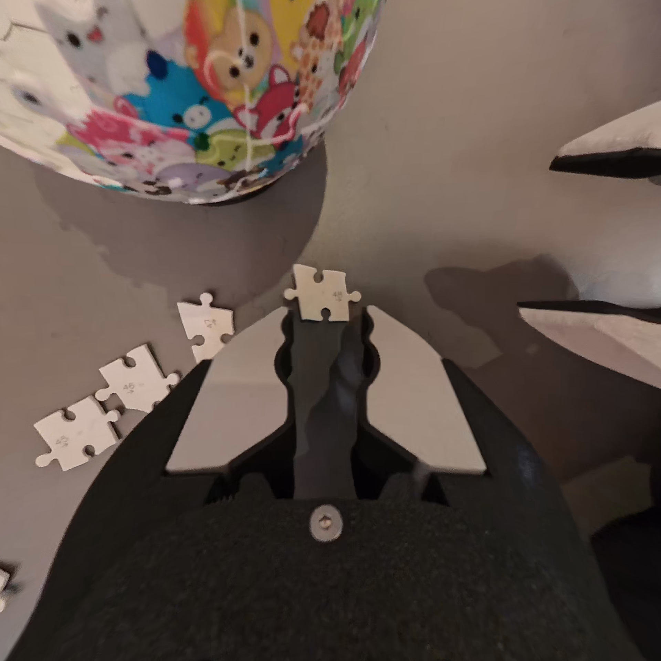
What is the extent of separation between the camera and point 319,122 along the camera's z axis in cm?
7.5

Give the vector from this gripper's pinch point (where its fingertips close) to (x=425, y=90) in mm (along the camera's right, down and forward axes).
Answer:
(52, -118, 5)

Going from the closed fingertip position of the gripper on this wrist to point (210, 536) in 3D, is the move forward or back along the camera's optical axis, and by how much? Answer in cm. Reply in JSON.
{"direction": "back", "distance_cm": 9.6}

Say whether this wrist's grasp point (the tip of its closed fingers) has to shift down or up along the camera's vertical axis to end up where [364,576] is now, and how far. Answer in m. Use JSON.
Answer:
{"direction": "down", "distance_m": 0.048}

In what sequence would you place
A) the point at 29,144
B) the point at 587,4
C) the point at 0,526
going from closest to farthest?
the point at 29,144 → the point at 0,526 → the point at 587,4

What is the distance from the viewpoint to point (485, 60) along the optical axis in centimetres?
15.2

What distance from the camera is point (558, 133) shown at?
0.530 ft

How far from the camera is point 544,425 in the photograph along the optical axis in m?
0.175

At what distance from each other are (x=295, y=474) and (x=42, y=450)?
12.2 cm

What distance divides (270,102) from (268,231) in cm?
8.7

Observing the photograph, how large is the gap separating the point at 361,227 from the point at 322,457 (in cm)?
12.8

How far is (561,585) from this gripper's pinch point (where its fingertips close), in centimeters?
11.7

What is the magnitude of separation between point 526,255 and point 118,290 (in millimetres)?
221

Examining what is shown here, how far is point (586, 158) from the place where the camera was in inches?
3.21

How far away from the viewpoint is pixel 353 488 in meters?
0.159

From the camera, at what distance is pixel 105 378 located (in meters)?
0.132

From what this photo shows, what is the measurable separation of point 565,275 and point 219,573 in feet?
0.710

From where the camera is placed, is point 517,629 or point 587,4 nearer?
point 517,629

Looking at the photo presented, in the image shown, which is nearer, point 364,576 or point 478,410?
point 364,576

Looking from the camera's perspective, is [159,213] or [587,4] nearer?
[159,213]

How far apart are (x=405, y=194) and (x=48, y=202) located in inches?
6.75

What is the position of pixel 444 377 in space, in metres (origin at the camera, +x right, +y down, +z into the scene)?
(0.035, 0.015, 0.086)

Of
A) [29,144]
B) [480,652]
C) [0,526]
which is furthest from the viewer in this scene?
[0,526]

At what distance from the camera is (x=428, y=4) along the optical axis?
14.5cm

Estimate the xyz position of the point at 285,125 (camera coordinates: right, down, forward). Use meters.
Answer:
(-0.010, -0.048, 0.065)

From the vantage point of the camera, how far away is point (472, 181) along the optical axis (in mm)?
156

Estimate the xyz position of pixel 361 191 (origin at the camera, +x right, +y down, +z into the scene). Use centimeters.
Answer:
(1.7, -7.4, 14.7)
